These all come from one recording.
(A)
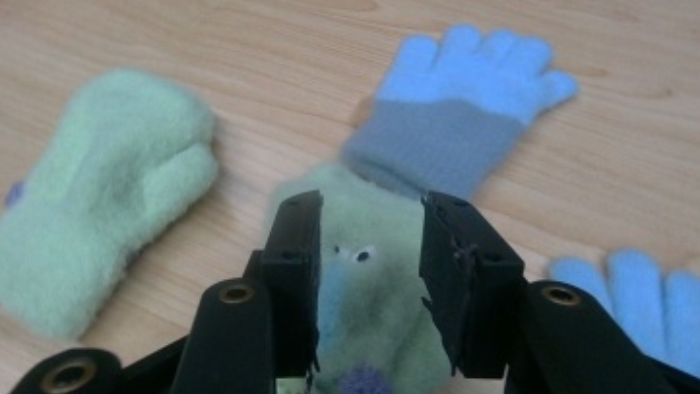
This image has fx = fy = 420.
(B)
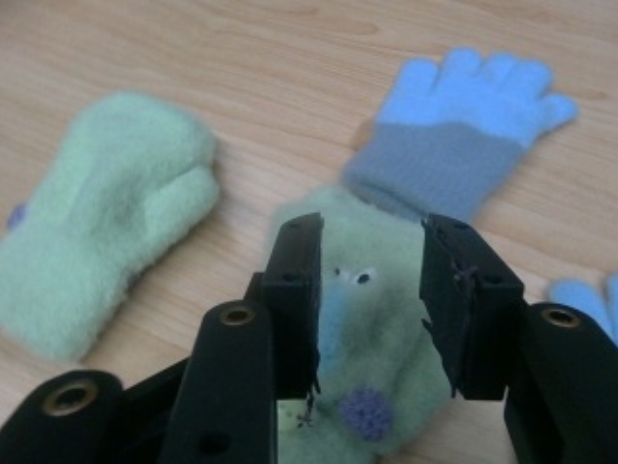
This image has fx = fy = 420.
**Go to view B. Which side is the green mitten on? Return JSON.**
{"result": "left"}

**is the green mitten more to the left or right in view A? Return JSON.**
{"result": "left"}

